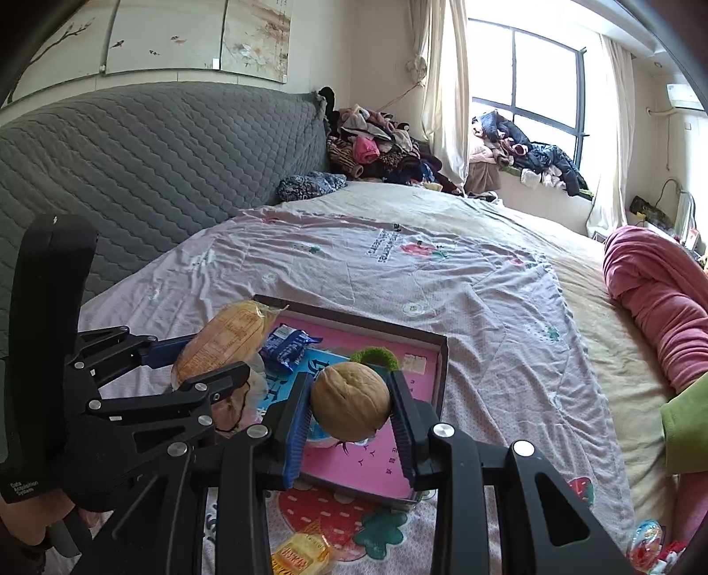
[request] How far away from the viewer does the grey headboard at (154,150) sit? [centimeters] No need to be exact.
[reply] Approx. 55 cm.
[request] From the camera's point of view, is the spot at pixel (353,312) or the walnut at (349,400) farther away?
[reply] The spot at pixel (353,312).
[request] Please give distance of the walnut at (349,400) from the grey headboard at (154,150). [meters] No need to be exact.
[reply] Approx. 0.90 m.
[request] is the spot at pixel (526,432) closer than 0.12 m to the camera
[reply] No.
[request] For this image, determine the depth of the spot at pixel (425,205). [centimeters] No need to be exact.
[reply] Approx. 108 cm.
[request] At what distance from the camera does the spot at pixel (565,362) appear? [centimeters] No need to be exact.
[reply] Approx. 34 cm.
